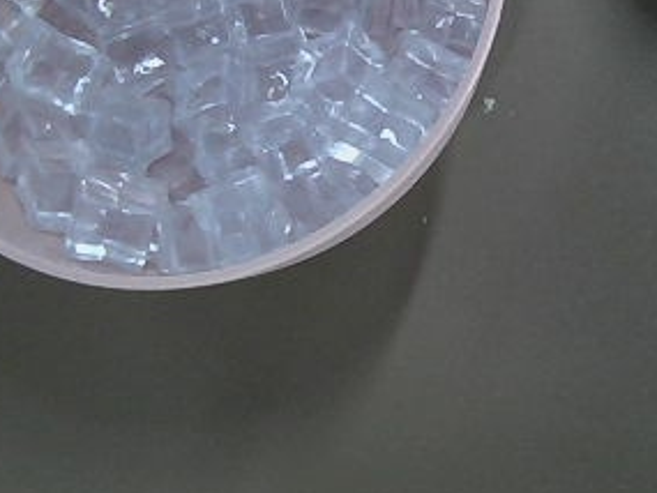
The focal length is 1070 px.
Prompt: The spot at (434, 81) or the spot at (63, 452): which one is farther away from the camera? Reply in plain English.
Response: As for the spot at (434, 81) and the spot at (63, 452), the farther away is the spot at (63, 452).

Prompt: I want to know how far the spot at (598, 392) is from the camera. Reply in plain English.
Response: The spot at (598, 392) has a depth from the camera of 14.2 inches.

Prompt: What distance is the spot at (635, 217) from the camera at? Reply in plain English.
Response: Measured from the camera, the spot at (635, 217) is 14.5 inches away.

